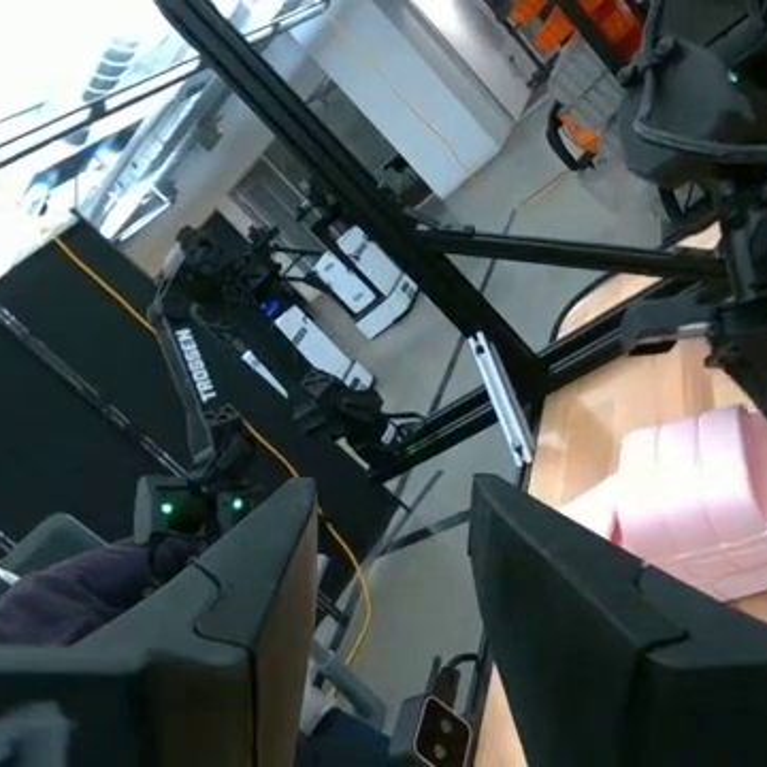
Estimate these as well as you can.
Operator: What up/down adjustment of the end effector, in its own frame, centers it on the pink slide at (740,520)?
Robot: 0.130 meters down
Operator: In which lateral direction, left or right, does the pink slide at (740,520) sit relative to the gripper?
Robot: Right
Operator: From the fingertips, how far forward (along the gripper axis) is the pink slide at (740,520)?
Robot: 0.209 meters
